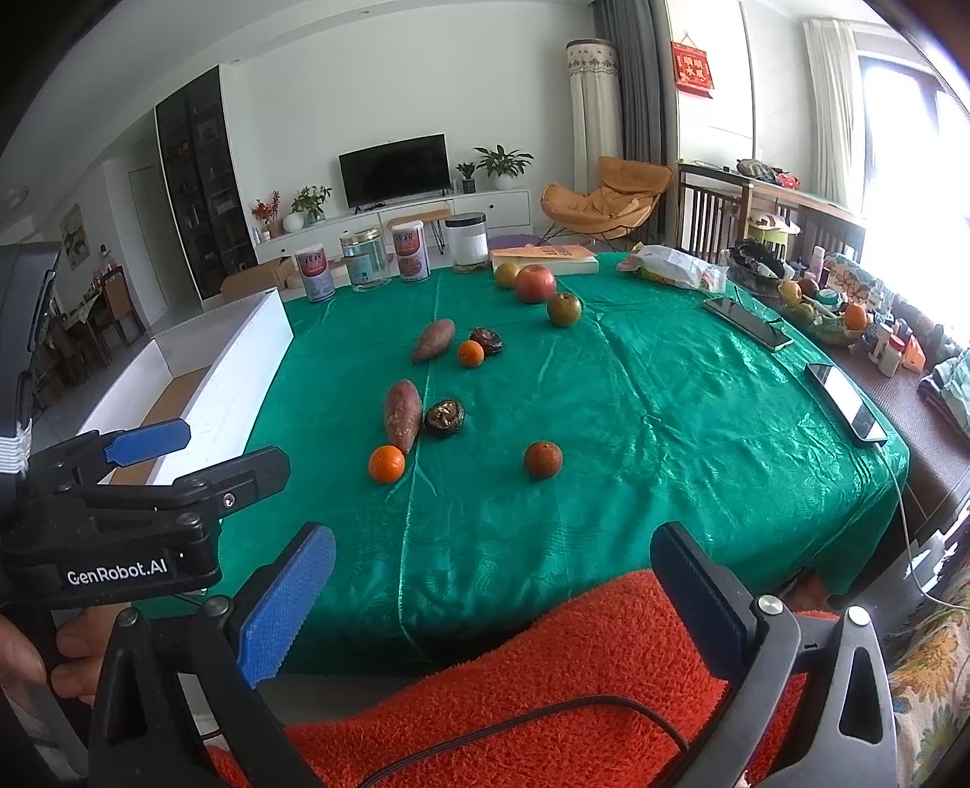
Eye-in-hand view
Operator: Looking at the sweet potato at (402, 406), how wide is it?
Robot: Around 1.5 inches across.
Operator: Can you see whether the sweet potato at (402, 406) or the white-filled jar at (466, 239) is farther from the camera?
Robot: That's the white-filled jar.
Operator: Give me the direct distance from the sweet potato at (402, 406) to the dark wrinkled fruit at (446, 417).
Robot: Approximately 1.7 inches.
